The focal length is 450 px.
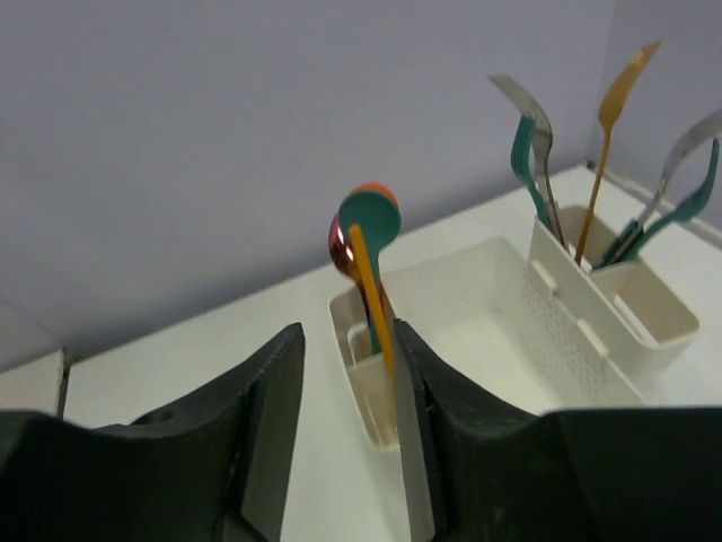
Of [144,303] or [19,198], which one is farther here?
[144,303]

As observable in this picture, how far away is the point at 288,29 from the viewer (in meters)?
0.404

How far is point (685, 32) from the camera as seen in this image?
17.96 inches

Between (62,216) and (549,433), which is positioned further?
(62,216)

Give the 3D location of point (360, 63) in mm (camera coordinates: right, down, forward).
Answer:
(-3, -211, 446)

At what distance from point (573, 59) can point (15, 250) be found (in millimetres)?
651

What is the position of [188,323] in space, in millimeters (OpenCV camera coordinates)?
(-202, 57, 514)

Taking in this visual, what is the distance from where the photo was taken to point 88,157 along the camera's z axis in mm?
407

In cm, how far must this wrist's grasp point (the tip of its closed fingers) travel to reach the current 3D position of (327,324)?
32.9

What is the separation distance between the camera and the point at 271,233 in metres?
0.527

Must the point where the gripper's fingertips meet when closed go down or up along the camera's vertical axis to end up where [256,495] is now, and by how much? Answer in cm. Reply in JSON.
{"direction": "down", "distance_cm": 2.3}

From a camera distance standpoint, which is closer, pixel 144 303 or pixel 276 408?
pixel 276 408

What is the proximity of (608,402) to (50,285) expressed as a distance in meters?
0.528

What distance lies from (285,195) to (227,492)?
18.09 inches

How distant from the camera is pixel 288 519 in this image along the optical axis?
0.337 m

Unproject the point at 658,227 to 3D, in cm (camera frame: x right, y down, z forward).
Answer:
(18.0, -2.8, 26.9)

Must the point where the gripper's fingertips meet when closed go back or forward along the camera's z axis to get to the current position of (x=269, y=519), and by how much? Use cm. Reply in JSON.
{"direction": "back", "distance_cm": 5.5}

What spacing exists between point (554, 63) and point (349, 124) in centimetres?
26.6

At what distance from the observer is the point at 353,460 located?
36.2 cm

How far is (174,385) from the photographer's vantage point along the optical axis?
1.477 ft

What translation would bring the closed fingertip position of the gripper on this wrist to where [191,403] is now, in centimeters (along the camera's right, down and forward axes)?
(-2.6, 0.5, -6.8)

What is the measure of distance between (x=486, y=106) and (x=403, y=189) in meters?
0.138

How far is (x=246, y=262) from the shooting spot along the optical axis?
539mm

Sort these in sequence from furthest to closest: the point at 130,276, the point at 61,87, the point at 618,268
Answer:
the point at 130,276 → the point at 61,87 → the point at 618,268

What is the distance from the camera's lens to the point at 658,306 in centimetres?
27.8

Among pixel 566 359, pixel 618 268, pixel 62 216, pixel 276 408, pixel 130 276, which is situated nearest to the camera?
pixel 276 408

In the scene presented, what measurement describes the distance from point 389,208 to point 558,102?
16.13 inches
